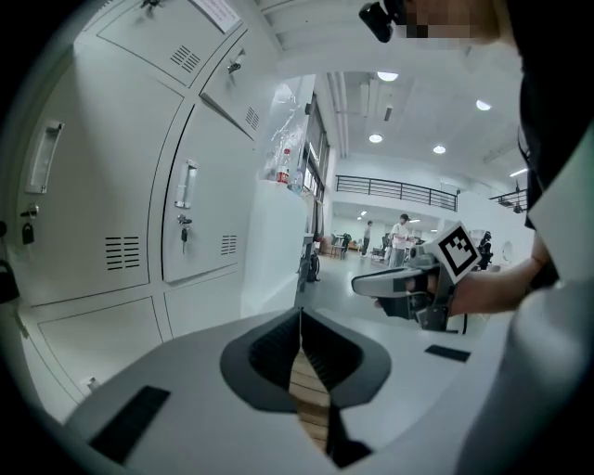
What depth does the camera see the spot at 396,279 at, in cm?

16.6cm

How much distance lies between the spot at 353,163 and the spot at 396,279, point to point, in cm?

579.1cm

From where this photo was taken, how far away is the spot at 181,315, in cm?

28.1cm

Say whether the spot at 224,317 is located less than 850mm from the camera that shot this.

yep

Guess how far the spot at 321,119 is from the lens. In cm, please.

357.4cm

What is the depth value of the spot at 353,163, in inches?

187.4in

